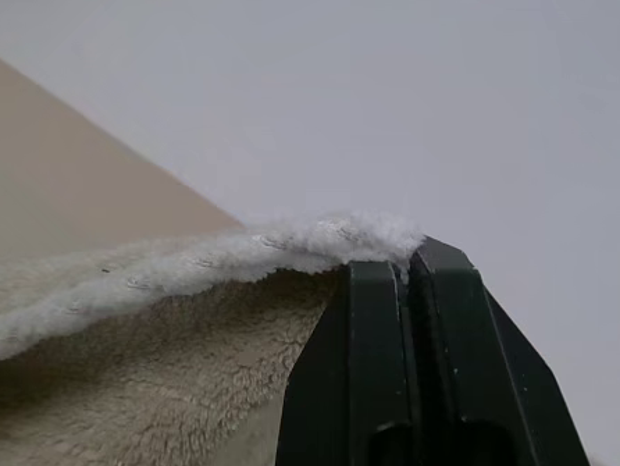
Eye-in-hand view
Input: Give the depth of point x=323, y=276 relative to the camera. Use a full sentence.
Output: In this image, the depth of point x=323, y=276 is roughly 9.7 centimetres.
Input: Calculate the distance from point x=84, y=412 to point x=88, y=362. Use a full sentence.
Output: The Euclidean distance from point x=84, y=412 to point x=88, y=362 measures 1.0 centimetres.
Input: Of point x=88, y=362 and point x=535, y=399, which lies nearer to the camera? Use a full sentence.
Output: Of the two, point x=88, y=362 and point x=535, y=399, the one nearest the camera is point x=535, y=399.
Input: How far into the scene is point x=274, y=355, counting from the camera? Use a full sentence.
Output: Looking through the camera, point x=274, y=355 is about 9.7 centimetres away.
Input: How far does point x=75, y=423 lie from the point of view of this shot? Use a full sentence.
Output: The distance between the camera and point x=75, y=423 comes out to 10.2 centimetres.
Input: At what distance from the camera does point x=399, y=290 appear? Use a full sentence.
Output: Looking through the camera, point x=399, y=290 is about 8.2 centimetres away.
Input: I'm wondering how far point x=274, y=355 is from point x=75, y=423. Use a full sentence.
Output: distance from point x=75, y=423 to point x=274, y=355 is roughly 3.9 centimetres
